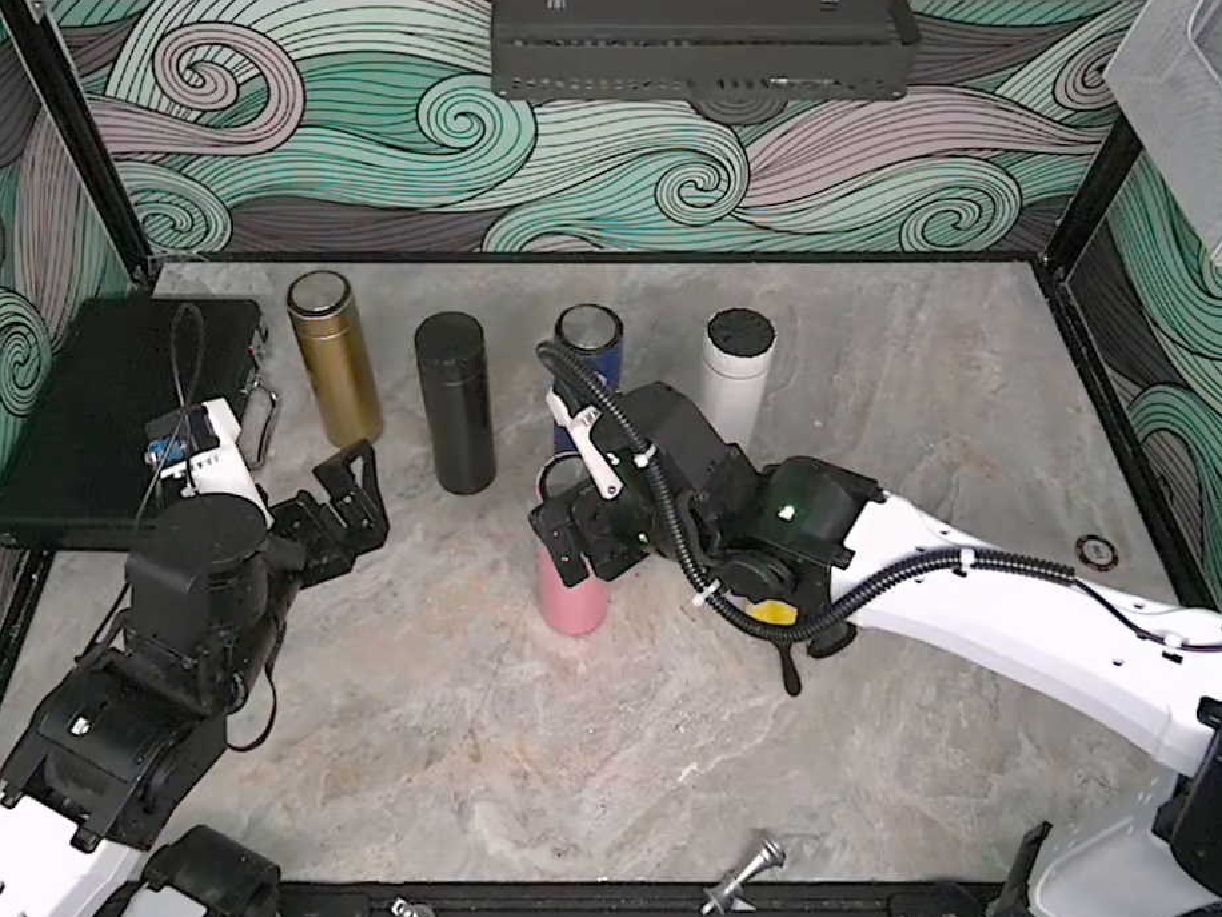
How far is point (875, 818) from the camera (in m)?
0.81
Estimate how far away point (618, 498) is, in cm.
67.9
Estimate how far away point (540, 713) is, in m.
0.87
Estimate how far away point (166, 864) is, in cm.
65.6
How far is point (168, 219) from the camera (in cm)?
123.7
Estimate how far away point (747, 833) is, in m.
0.81
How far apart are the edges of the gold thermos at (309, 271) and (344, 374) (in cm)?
11.2
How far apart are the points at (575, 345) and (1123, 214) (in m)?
0.73
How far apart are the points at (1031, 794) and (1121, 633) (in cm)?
47.2
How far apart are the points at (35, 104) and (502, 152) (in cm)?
51.3
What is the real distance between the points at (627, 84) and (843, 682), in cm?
64.5
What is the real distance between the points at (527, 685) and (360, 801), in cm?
17.1
